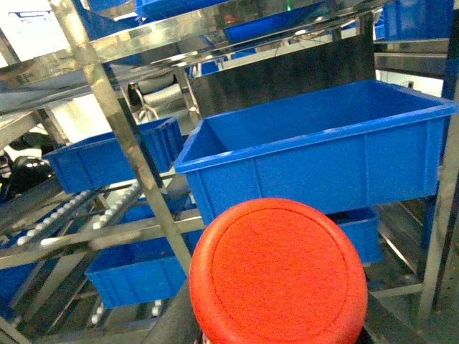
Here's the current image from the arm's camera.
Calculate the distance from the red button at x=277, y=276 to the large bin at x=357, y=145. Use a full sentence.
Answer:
A straight line from the red button at x=277, y=276 to the large bin at x=357, y=145 would be 45.2cm long.
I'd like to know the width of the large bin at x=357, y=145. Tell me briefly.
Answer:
The width of the large bin at x=357, y=145 is 42.4cm.
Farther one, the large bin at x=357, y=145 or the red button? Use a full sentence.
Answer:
Between the large bin at x=357, y=145 and the red button, the object deeper in the scene is the large bin.
